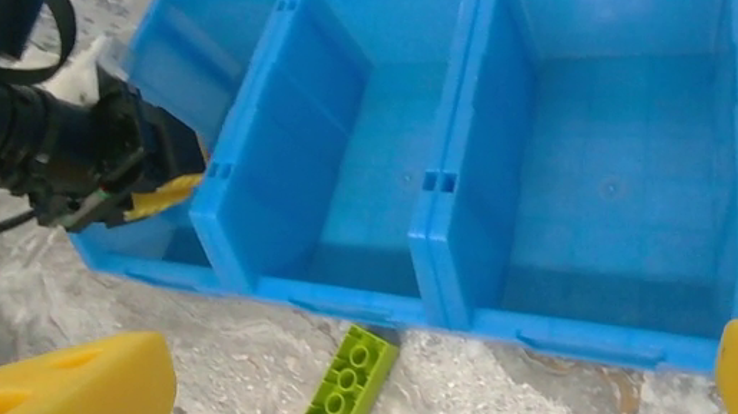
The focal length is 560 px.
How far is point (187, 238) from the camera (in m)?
0.483
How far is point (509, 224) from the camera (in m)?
0.374
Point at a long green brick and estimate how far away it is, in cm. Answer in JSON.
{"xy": [358, 370], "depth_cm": 36.3}
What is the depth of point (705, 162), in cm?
36.1
